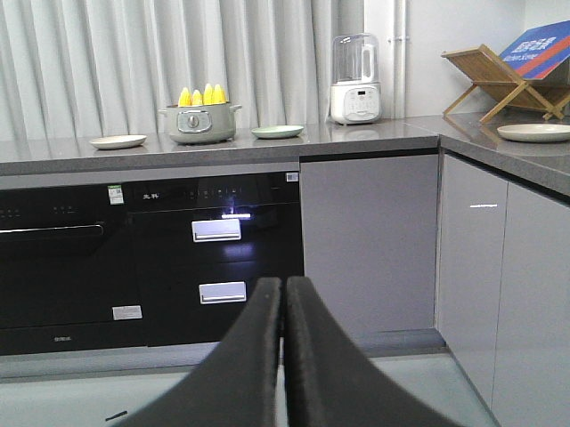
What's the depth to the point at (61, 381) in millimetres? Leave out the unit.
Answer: 1638
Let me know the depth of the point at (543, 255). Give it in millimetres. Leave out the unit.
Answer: 921
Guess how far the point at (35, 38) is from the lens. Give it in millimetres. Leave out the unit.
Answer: 1912
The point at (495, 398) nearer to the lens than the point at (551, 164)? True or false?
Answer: false
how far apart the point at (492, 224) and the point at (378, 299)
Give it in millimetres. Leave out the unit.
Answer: 579
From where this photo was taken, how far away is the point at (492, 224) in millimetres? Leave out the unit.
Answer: 1130
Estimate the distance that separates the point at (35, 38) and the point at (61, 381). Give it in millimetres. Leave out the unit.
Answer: 1400
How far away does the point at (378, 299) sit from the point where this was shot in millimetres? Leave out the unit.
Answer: 1591
